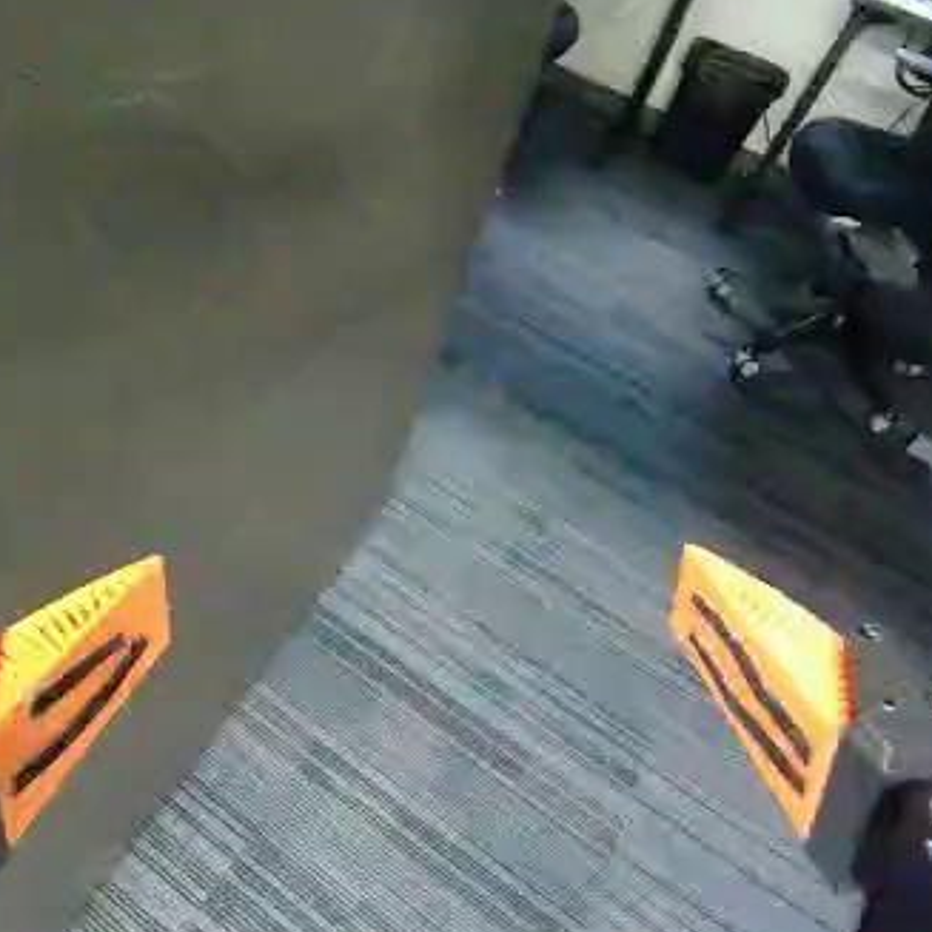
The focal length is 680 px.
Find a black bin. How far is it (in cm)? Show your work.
Position in the image: (728, 89)
Opposite edges: (672, 96), (752, 127)
Size in pixels = √((752 - 672)² + (127 - 96)²) = 86 px
Real size ≈ 31.1 cm
Depth = focal length · real size / size in pixels = 680 · 31.1 / 86 = 245.9 cm
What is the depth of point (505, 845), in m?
0.933
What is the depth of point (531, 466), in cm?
141.7
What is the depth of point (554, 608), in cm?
120.2
